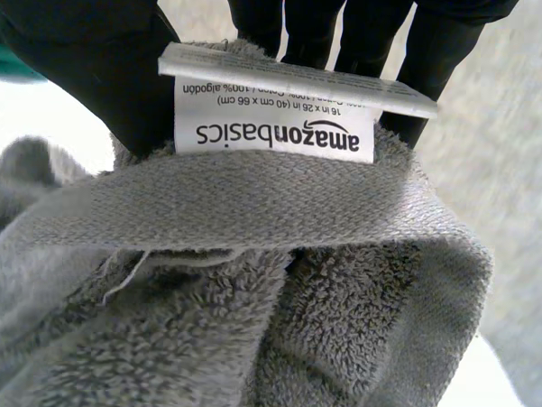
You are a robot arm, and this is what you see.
[request] Is pixel column 487, row 362 further back in the scene than pixel column 30, row 93? Reply YES or NO.
[reply] YES.
[request] Is pixel column 503, row 235 further back in the scene than pixel column 41, row 107? Reply YES or NO.
[reply] YES.
[request] Is pixel column 88, row 123 further back in the scene than pixel column 476, row 216? Reply YES or NO.
[reply] NO.
[request] please estimate depth for pixel column 482, row 49
Measure in cm.
[reply] 58.3 cm from the camera.
[request] Compute the norm of the vector from pixel column 503, row 235 to pixel column 487, row 362. Measure in cm.
[reply] It's about 21.6 cm.
